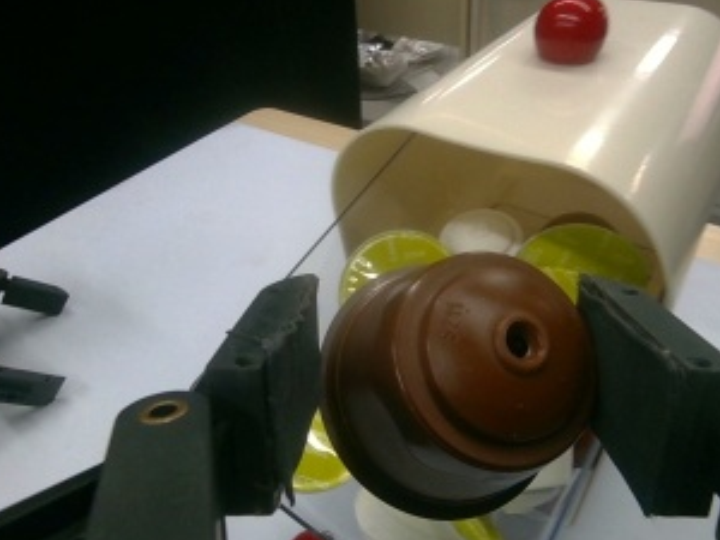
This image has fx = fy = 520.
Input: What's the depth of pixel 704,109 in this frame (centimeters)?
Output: 18 cm
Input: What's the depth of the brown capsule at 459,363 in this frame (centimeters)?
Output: 8 cm
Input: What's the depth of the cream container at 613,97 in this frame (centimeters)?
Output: 16 cm
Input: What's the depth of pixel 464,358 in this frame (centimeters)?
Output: 8 cm
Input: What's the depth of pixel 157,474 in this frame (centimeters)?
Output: 6 cm
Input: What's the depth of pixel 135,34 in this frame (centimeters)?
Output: 85 cm
